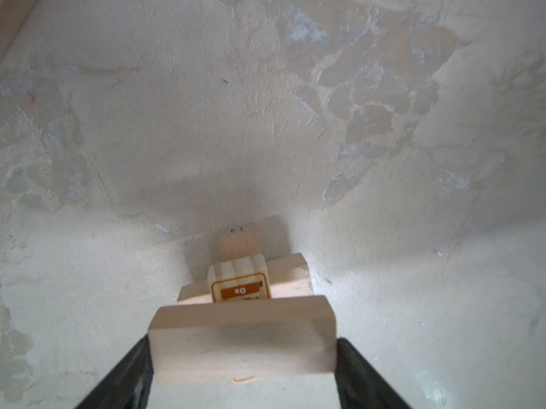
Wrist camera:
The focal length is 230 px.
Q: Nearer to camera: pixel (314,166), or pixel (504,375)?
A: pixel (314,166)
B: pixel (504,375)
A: A: pixel (314,166)
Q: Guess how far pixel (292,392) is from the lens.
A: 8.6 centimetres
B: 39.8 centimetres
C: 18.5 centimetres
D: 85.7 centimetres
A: C: 18.5 centimetres
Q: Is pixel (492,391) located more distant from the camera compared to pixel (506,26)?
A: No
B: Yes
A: B: Yes
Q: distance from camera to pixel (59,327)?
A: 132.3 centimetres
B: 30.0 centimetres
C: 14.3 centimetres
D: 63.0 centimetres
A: C: 14.3 centimetres
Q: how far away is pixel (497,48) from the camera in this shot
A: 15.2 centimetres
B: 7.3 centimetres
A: A: 15.2 centimetres
